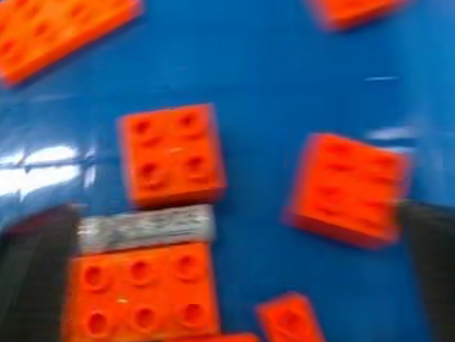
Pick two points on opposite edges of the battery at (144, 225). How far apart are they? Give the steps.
Physical size ≈ 1.2 cm
Edge pixels: (143, 211), (147, 245)
Apparent size = √((147 − 143)² + (245 − 211)²) = 34 px
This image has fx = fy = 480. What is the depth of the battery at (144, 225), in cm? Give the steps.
Distance = focal length × physical size / apparent size = 480 × 1.2 / 34 = 16.9 cm
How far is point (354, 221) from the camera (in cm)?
15.7
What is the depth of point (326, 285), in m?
0.163
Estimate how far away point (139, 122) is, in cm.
17.0
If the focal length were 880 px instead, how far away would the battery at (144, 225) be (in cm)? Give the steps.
Distance = focal length × physical size / apparent size = 880 × 1.2 / 34 = 31.1 cm
